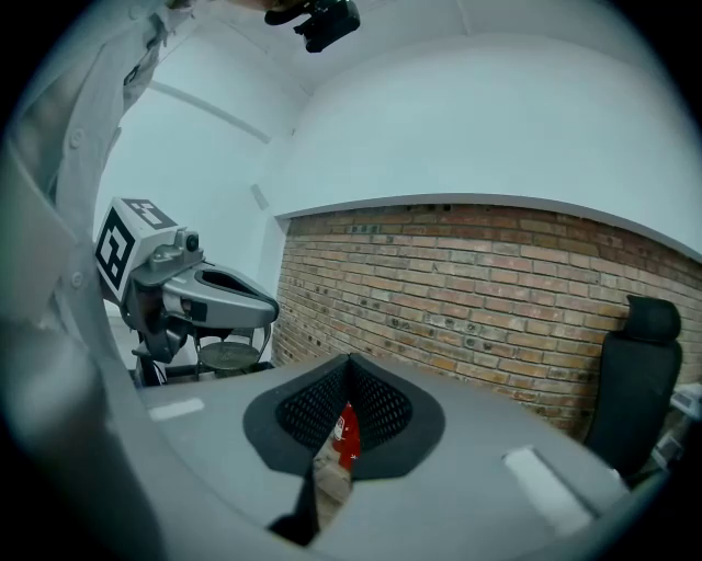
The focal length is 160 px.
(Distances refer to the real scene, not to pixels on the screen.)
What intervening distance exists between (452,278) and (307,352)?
105.0 centimetres

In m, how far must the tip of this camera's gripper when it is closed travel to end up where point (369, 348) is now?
0.833

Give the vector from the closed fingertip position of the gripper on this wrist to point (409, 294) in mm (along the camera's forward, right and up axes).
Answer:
(661, 287, -42)

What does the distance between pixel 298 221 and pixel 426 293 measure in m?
1.136

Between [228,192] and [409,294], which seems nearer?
[409,294]

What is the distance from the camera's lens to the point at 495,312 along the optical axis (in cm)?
54.3

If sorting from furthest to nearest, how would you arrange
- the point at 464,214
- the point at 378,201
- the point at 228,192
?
the point at 228,192, the point at 378,201, the point at 464,214

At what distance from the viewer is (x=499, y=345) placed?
0.513m

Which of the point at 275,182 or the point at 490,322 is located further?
the point at 275,182

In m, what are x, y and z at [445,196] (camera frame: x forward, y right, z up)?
(0.599, 0.395, 0.326)

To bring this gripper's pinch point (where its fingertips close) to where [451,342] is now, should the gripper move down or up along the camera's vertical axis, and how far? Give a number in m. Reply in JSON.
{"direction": "down", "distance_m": 0.246}

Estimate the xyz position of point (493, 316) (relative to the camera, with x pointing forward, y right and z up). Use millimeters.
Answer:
(547, 582, -172)

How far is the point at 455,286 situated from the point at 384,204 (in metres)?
0.531

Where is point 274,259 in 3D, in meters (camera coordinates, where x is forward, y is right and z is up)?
(1.374, -0.676, 0.136)

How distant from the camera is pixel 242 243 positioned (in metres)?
1.174

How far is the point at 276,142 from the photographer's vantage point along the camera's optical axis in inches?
49.11

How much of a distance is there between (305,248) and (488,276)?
45.86 inches

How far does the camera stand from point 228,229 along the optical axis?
3.559ft

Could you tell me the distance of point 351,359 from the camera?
9.9 cm

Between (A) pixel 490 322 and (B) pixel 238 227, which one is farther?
(B) pixel 238 227

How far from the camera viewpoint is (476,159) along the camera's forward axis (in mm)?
493

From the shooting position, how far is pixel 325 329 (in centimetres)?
104.4

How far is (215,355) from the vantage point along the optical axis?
0.848m

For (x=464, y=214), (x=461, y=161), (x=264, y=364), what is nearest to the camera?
(x=461, y=161)

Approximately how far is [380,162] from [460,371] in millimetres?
1075

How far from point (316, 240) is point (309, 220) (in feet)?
0.664

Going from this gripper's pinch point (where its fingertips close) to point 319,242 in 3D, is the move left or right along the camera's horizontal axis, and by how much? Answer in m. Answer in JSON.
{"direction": "left", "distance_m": 0.221}
